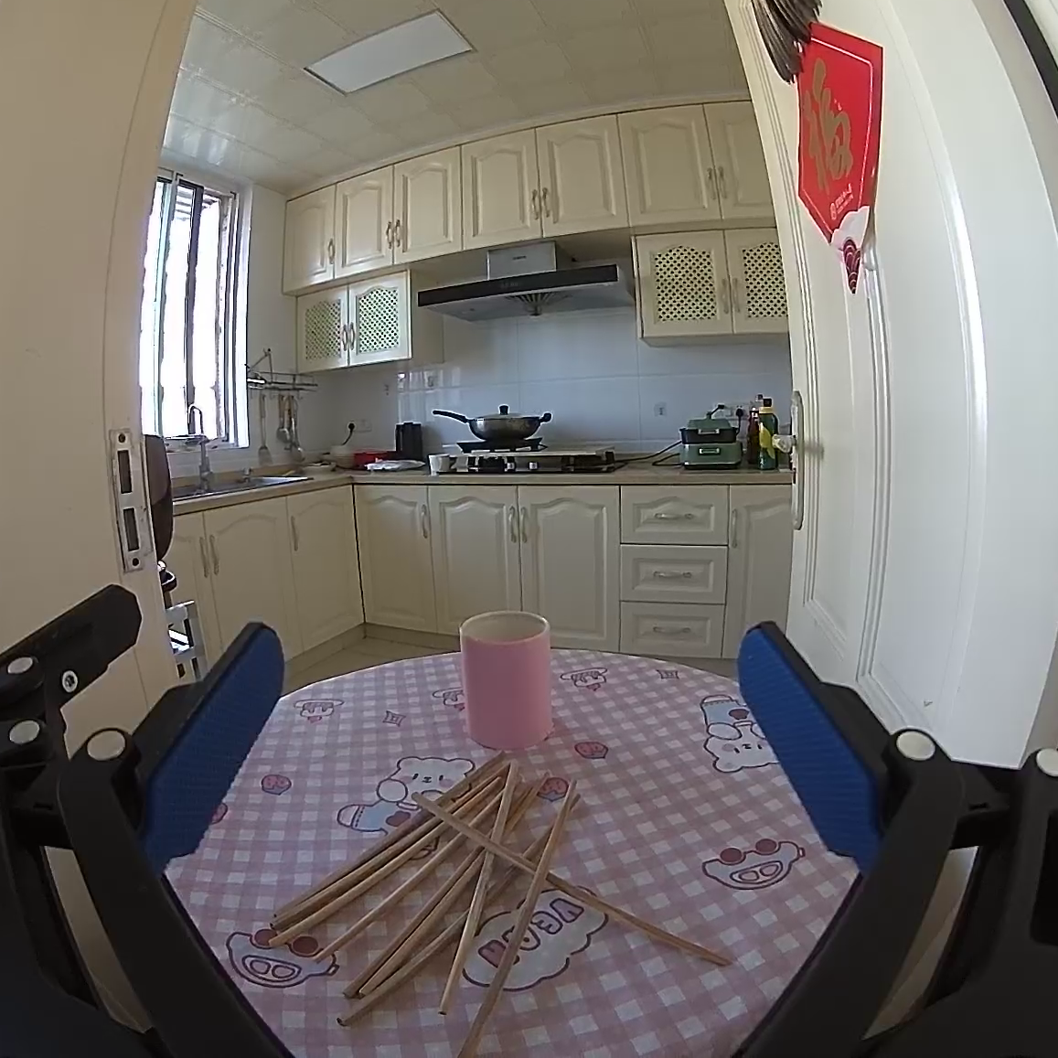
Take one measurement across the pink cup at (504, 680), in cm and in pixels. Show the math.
Physical span ≈ 7.6 cm
Opposite edges: (462, 682), (550, 679)
Span in pixels = √((550 − 462)² + (682 − 679)²) = 88 px
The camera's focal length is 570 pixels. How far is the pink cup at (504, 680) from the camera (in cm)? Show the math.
Depth = focal length × physical span / span in pixels = 570 × 7.6 / 88 = 49.2 cm
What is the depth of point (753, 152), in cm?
184.0
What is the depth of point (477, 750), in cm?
45.9
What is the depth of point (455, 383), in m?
2.84
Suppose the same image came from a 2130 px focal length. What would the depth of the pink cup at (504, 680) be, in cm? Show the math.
Depth = focal length × physical span / span in pixels = 2130 × 7.6 / 88 = 184.0 cm
